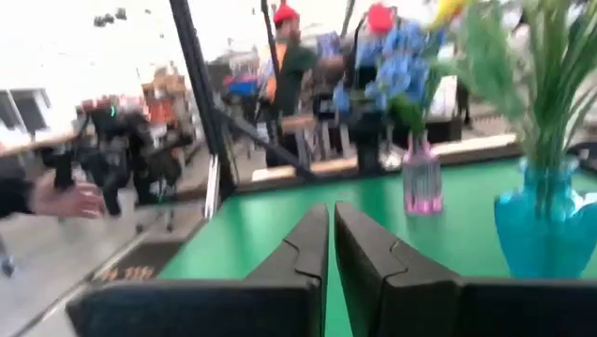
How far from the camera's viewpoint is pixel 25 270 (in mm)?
2843

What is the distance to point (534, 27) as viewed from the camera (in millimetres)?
242

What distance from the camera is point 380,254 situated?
0.067 m

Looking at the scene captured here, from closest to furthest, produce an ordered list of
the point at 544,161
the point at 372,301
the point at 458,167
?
the point at 372,301 → the point at 544,161 → the point at 458,167

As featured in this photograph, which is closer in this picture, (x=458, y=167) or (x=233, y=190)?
(x=458, y=167)

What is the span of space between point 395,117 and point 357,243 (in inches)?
17.19

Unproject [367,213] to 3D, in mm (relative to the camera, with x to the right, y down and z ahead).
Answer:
(124, 80, 544)

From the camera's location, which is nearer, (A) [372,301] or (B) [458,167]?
(A) [372,301]

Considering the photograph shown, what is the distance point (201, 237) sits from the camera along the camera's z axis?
57.6 centimetres

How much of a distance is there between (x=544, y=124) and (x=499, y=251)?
18.0 cm

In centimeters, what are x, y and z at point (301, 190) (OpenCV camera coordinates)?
(0.6, 5.1, 72.0)

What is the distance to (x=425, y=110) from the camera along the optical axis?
0.449m

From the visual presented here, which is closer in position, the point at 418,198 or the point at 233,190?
the point at 418,198

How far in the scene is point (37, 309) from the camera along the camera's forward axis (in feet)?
7.266

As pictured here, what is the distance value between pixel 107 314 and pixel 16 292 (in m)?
3.532

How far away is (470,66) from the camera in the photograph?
311mm

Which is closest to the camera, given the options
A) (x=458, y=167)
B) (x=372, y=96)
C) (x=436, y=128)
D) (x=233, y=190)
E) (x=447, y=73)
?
(x=447, y=73)

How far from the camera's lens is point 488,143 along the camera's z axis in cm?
75.0

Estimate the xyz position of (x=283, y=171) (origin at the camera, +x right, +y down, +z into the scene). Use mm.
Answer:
(-42, 8, 848)

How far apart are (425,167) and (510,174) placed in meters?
0.221

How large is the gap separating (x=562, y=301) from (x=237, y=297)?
37 millimetres

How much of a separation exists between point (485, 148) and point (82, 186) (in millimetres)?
876

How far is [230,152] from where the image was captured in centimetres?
78.6
